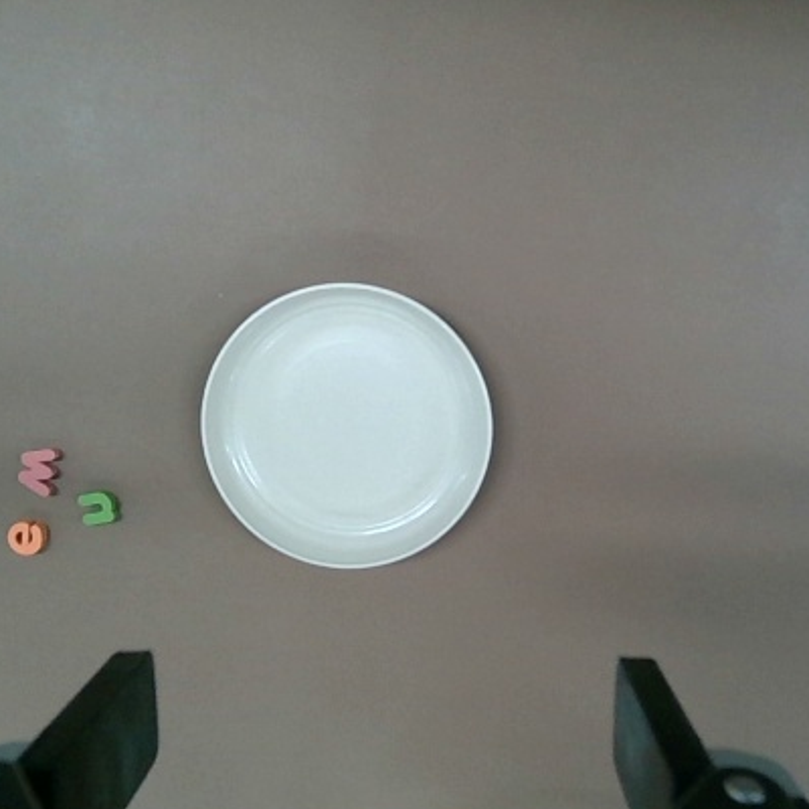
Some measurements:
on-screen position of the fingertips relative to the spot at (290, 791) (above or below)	Above.
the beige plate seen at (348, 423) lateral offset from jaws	5cm left.
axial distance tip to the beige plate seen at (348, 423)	39cm.
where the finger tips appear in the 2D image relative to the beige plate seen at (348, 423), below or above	Below.
